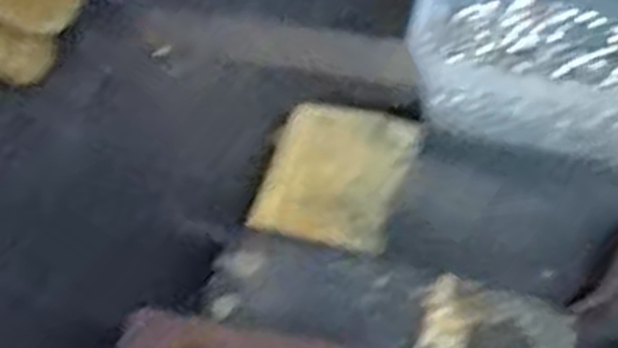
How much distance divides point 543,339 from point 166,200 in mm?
227

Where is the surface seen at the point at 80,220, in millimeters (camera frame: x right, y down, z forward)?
(-123, 25, 588)

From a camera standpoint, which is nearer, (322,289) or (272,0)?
(322,289)

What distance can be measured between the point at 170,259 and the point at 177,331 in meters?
0.104

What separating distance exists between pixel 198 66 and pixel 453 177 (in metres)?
0.181

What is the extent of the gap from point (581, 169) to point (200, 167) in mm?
210

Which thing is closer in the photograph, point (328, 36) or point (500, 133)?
point (500, 133)

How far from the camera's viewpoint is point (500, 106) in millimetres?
585

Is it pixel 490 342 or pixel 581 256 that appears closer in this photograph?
pixel 490 342

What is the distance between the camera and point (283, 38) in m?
0.648

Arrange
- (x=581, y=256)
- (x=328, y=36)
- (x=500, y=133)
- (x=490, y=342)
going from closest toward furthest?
1. (x=490, y=342)
2. (x=581, y=256)
3. (x=500, y=133)
4. (x=328, y=36)

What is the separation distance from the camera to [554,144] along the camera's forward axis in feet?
1.859

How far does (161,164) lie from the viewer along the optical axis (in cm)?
59.9

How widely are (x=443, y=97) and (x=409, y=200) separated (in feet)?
0.251

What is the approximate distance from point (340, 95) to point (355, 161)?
6.2cm

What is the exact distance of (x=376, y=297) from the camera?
1.590 ft

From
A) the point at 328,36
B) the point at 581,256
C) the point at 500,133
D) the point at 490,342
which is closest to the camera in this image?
the point at 490,342

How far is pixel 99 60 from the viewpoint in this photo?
2.130 feet

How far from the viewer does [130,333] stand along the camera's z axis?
0.466 meters

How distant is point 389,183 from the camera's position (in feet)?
1.817

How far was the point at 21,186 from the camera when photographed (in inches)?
23.75

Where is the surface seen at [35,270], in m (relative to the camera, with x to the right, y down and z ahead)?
(-0.145, 0.051, 0.580)

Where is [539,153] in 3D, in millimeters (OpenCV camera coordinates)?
(125, -11, 564)
